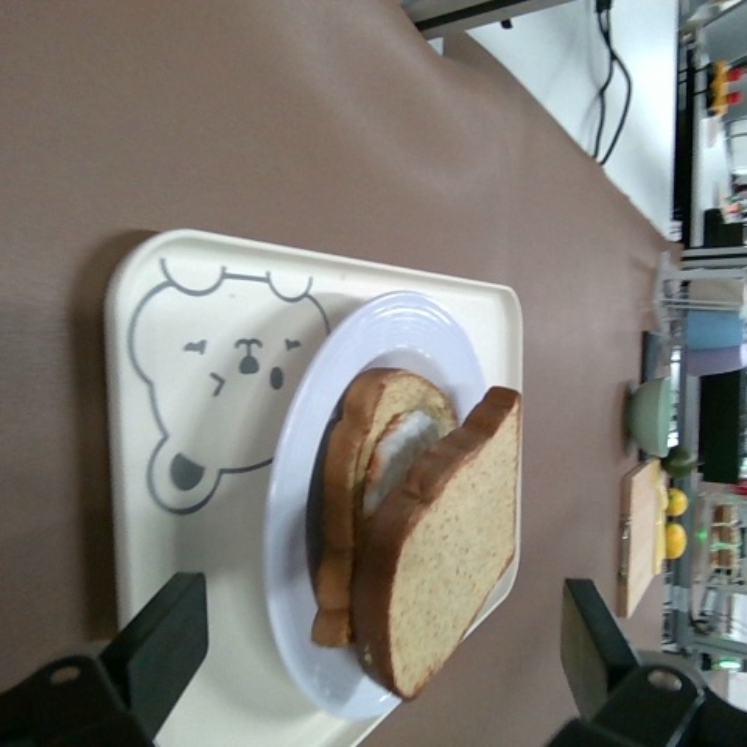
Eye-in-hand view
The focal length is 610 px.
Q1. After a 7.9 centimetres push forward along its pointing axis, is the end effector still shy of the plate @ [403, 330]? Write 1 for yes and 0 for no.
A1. 1

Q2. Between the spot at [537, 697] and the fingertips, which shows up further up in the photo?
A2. the fingertips

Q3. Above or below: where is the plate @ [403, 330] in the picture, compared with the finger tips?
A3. above

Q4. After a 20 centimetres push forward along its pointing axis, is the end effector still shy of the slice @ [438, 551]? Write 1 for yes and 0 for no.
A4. 0

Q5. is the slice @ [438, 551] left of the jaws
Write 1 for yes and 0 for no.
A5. 0

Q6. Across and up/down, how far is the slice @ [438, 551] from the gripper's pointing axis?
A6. 1.7 centimetres right / 2.4 centimetres down

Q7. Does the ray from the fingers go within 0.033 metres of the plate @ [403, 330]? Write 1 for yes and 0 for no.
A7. 0

